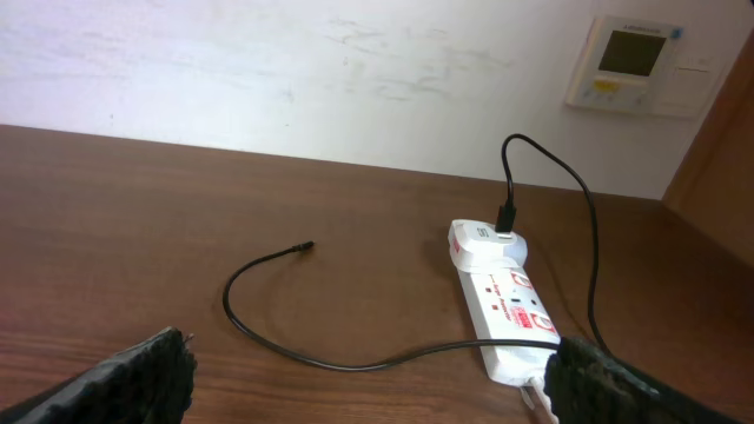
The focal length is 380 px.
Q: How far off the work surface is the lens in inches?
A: 10
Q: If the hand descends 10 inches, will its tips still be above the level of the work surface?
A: No.
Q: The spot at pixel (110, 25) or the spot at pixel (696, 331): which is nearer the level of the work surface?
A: spot at pixel (696, 331)
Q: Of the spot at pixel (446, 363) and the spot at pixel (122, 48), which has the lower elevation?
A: spot at pixel (446, 363)
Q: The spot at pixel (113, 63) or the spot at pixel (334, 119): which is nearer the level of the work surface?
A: spot at pixel (334, 119)
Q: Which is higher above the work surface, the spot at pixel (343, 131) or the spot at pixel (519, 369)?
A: spot at pixel (343, 131)
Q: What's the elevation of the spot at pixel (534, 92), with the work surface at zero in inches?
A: 6
